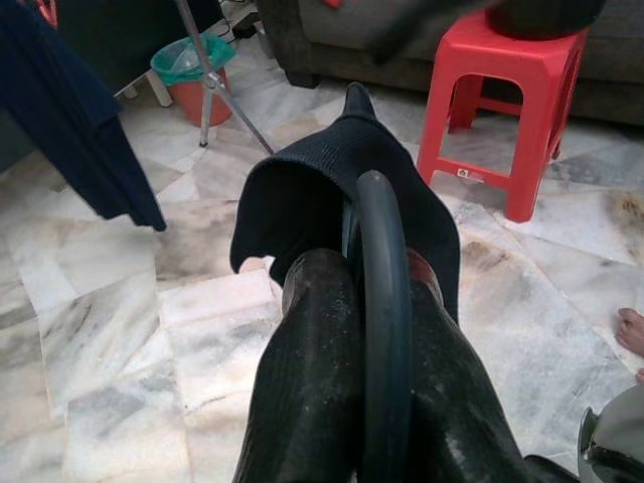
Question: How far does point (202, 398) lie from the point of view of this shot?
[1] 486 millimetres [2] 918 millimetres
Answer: 2

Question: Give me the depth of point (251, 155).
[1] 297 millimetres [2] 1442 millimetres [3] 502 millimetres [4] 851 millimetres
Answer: 2

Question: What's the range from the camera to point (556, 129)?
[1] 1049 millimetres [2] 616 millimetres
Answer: 1

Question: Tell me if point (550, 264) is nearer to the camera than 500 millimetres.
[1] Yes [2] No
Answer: 2

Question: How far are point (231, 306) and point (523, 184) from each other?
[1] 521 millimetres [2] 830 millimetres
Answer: 2

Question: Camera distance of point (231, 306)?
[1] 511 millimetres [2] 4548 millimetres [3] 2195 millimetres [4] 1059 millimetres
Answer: 4

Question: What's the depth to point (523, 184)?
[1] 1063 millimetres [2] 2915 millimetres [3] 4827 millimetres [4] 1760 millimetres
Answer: 1

